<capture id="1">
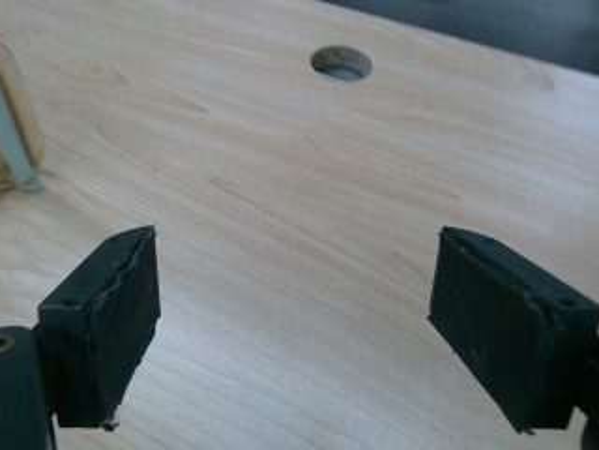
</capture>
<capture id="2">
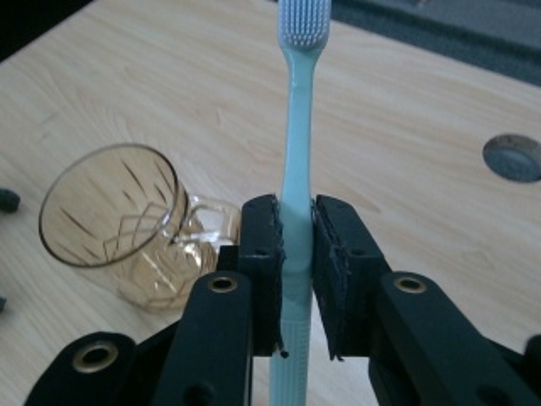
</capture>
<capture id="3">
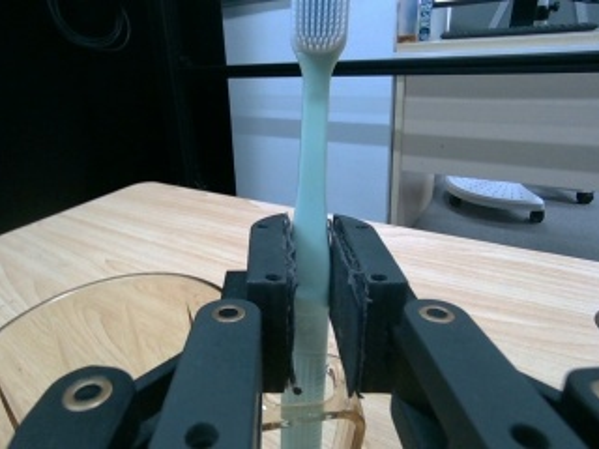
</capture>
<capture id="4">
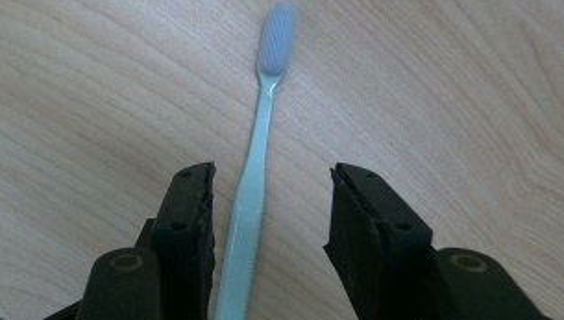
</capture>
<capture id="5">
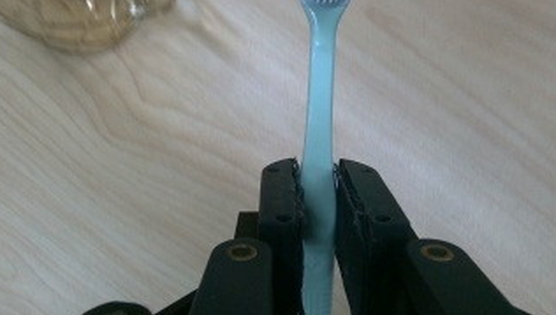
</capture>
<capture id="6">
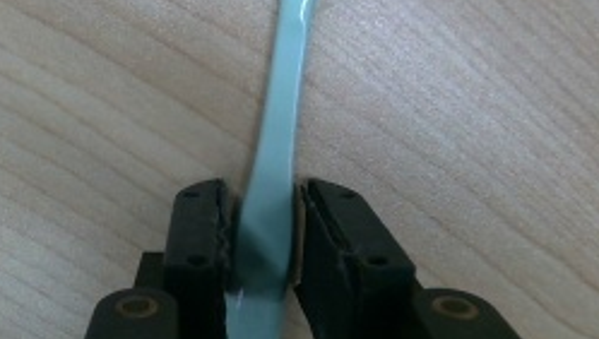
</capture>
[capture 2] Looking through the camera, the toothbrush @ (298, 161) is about 9.9 cm away.
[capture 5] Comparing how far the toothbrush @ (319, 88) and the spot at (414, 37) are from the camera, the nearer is the toothbrush @ (319, 88).
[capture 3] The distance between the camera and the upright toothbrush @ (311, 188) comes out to 9.9 cm.
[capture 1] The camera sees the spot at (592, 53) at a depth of 155.5 cm.
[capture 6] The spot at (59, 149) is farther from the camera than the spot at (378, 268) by 2.8 cm.
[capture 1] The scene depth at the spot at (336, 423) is 17.5 cm.
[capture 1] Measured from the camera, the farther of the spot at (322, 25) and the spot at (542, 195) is the spot at (322, 25).
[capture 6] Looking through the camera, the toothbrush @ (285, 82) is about 10.1 cm away.
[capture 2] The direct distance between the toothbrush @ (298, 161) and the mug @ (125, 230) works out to 19.5 cm.
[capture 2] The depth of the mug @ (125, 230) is 25.8 cm.
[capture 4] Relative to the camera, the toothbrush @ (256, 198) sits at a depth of 16.6 cm.
